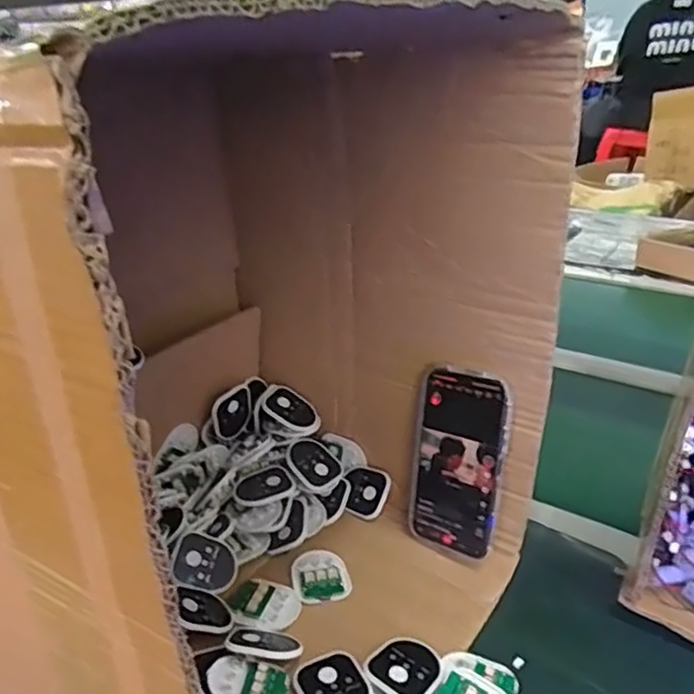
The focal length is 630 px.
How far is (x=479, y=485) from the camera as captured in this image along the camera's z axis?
54.2 centimetres

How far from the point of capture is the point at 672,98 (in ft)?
7.371

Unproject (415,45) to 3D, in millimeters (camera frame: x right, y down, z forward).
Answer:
(43, -204, 454)

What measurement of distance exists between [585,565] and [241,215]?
1.485ft

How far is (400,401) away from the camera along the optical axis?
61.7 centimetres

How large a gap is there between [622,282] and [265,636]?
3.358 feet

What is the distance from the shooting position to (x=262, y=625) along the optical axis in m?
0.492

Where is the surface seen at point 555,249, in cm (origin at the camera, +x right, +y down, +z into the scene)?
(14.1, -6.6, 46.3)

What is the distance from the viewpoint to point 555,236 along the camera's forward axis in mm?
460

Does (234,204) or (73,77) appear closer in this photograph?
(73,77)

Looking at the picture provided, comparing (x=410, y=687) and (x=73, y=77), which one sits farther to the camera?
(x=410, y=687)

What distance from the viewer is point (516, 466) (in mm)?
544

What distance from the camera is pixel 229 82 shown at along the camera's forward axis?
548 mm

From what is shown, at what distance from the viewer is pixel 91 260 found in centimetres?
14.6

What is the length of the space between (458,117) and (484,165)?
3.8 cm

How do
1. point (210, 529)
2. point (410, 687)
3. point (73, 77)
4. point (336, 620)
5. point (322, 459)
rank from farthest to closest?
point (322, 459) → point (210, 529) → point (336, 620) → point (410, 687) → point (73, 77)

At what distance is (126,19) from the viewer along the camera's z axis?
0.141 meters

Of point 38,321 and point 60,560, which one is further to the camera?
point 60,560

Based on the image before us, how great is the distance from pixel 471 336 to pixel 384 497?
0.182 meters

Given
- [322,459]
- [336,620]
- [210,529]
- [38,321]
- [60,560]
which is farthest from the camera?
[322,459]

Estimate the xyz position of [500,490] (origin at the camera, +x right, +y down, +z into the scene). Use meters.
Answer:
(0.128, 0.125, 0.546)

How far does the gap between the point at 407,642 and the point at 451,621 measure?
0.045 metres

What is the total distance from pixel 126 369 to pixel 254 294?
19.59 inches
